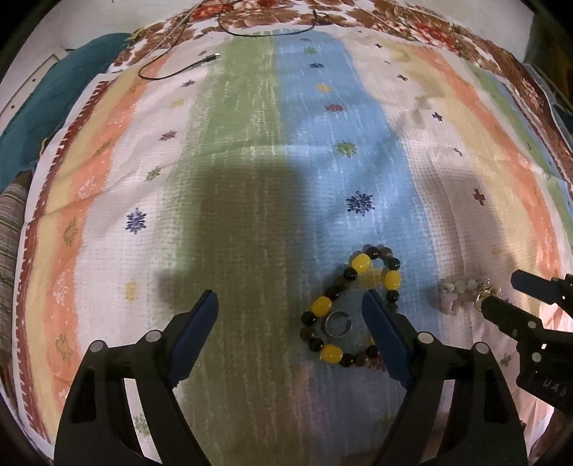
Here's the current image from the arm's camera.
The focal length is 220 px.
**Checking: how far is the spot at (385,321) from my camera right now, in metres?**
0.085 metres

**In terms of depth, which comes first from the camera: the spot at (376,190) or the spot at (317,117)?**
the spot at (376,190)

**depth check: the spot at (156,275) vs the spot at (346,178), which is farther**
the spot at (346,178)

**Distance of the spot at (361,188) from the lens, in metres?**
0.170 metres

**Estimate depth: the spot at (332,302). Report lengths in metres.**
0.142 metres

**Measure how far the spot at (332,302) and the spot at (346,178) are from each other. Report lengths in metres.**
0.099 metres

**I want to know how far the spot at (361,188) is from the spot at (156,275). Report lengths in metres.**
0.176 metres

**Could you tell me how far apart the spot at (385,321) and the spot at (376,190) really are, in metres?**
0.116 metres

